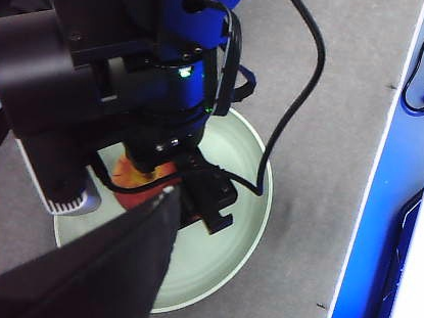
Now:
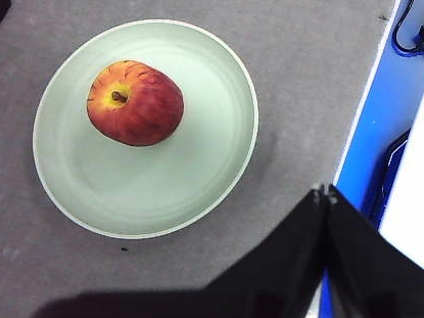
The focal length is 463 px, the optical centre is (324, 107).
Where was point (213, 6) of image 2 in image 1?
hidden
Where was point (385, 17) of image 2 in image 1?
[393, 86]
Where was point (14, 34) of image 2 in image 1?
hidden
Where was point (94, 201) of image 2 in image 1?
hidden
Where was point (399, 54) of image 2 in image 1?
[409, 114]
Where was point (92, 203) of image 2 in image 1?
hidden
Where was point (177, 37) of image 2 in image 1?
hidden
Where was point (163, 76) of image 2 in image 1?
hidden
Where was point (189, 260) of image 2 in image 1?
out of view
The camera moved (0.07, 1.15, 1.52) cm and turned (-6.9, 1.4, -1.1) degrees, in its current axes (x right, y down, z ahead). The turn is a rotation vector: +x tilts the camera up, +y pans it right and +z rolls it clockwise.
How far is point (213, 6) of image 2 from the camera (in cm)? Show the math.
Same point in image 1: hidden, so can't triangulate
Depth ≈ 47.1 cm
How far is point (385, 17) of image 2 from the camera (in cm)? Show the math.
Same point in image 1: (393, 86)
Lens distortion: small
With the camera's turn undone = (393, 86) rotated by (6.9, -1.4, 1.1) degrees = (383, 31)
Parallax in y = 31 − 17 = 14 px
Pixels from centre = 31 − 107 = -76 px
Depth = (focal length × move down − pixels from centre × move ahead) / parallax = (463 × 1.15 − (-76) × 1.52) / 14 = (532.45 − (-115.52)) / 14 = 647.97 / 14 = 46.3 cm
